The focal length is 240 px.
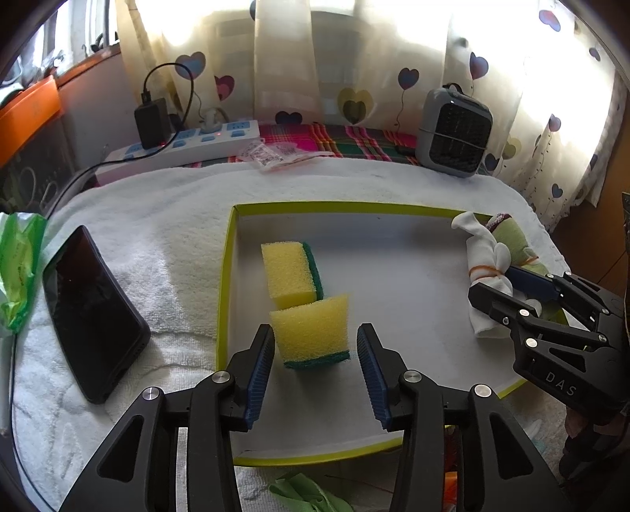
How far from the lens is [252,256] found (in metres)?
0.168

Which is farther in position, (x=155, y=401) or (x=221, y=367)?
(x=221, y=367)

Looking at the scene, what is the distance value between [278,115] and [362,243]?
0.298m

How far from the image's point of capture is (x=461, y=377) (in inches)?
5.06

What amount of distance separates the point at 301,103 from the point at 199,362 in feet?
1.263

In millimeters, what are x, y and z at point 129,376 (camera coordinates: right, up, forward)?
(-117, -69, 109)

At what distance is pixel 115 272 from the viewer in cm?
14.3

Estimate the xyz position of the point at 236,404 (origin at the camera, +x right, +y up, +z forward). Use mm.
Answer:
(-25, -45, 68)

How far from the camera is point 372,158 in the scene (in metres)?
0.314

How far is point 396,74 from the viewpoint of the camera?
28.8cm

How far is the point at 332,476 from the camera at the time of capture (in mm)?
92

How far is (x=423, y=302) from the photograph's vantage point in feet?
0.527

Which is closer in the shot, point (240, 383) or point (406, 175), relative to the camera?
point (240, 383)

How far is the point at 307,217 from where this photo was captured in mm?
167

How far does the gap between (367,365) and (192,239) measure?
15.4 centimetres

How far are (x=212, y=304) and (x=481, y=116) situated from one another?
39.7 centimetres

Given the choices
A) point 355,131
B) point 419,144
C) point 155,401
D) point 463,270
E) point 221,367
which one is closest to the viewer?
point 155,401

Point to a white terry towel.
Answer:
[165,236]
